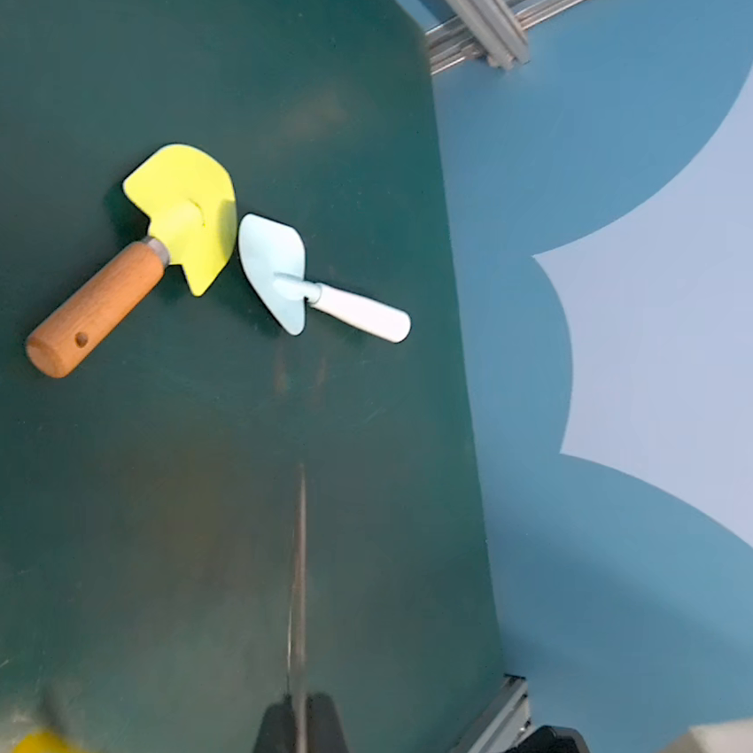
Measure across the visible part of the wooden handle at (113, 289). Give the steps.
True span ≈ 8.1 cm
Edges: (37, 366), (157, 246)
Span in the image = √((157 - 37)² + (366 - 246)²) = 170 px
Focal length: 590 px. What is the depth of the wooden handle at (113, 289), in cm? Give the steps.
Distance = focal length · true span / span in the image = 590 · 8.1 / 170 = 28.1 cm
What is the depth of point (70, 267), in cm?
28.9
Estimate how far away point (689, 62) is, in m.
0.582
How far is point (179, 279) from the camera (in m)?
0.344
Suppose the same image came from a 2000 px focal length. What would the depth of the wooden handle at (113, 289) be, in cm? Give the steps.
Distance = focal length · true span / span in the image = 2000 · 8.1 / 170 = 95.3 cm
